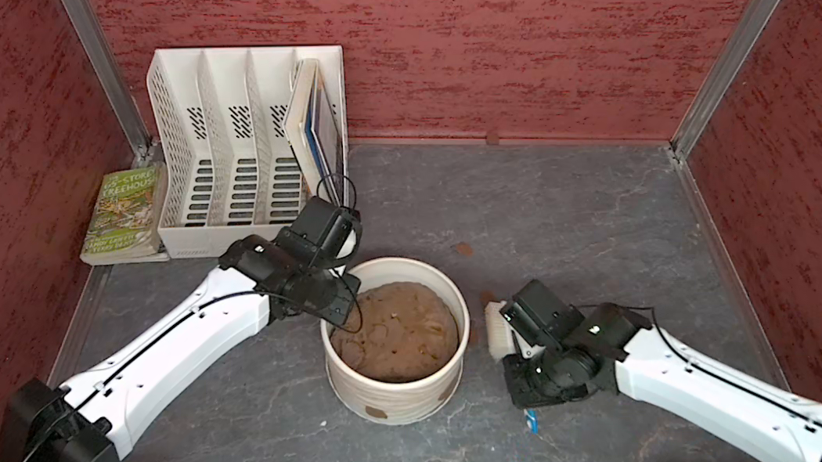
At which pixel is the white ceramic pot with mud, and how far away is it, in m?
(395, 357), 0.808 m
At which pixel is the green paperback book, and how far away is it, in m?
(125, 226), 1.044 m
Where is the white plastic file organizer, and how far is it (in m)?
(226, 169), 1.176 m
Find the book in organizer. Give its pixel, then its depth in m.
(314, 129), 0.910 m
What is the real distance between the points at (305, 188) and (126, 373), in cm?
60.2
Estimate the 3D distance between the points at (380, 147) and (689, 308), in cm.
67.0
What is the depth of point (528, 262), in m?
1.048
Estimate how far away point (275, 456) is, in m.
0.829
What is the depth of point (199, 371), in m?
0.507
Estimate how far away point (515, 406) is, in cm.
72.2
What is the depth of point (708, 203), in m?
1.196
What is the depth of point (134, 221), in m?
1.044
